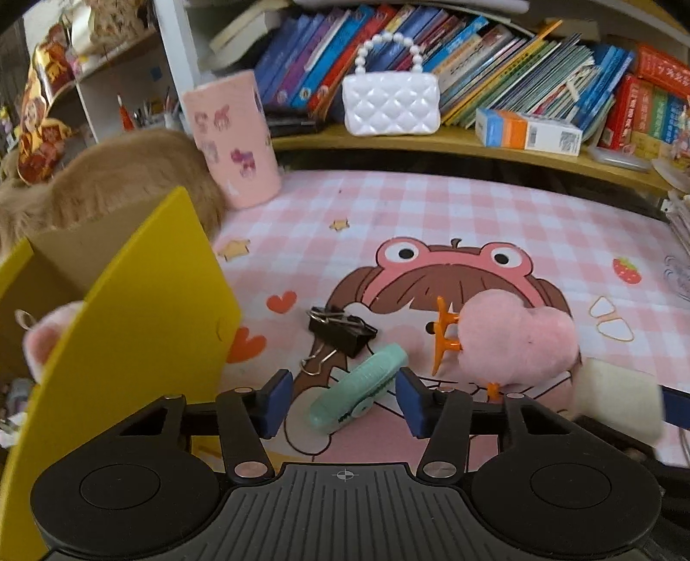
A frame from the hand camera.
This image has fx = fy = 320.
Prompt: Tell me which of the white quilted purse near (390, 104) and the pink fluffy chick near (518, 345) sits nearer to the lens.
Response: The nearer one is the pink fluffy chick.

Prompt: Estimate the real-world distance between the pink printed cylinder near (233, 138) and the point at (520, 388).
Response: About 35.4 centimeters.

Prompt: Can you tell if the pink printed cylinder near (233, 138) is closer to the camera than the yellow box near (142, 311)?
Response: no

Prompt: Which one is less deep in the scene, the point at (506, 171) or the ginger cat near (130, 173)?
Response: The closer one is the ginger cat near (130, 173).

Prompt: Who's closer to the camera, the black binder clip near (341, 330) or the point at (350, 494)?
Response: Pretty sure it's the point at (350, 494).

Prompt: Calculate the distance from the black binder clip near (341, 330) to the pink fluffy chick near (518, 345).
Response: They're about 11.0 centimeters apart.

